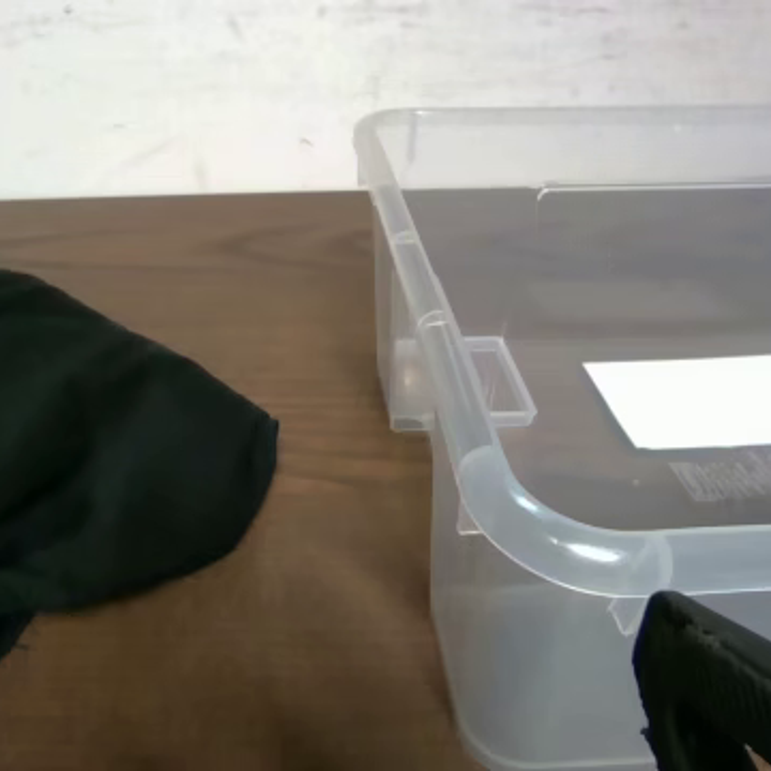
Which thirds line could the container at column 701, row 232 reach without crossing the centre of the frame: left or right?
right
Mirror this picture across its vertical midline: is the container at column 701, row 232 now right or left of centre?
left
